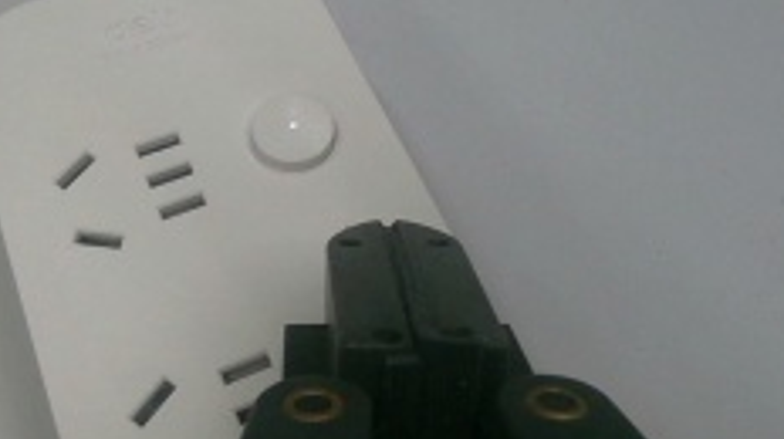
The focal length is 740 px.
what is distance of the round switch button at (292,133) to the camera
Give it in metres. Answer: Approximately 0.125 m.
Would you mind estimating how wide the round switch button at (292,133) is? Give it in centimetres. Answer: It's about 1.5 cm across.
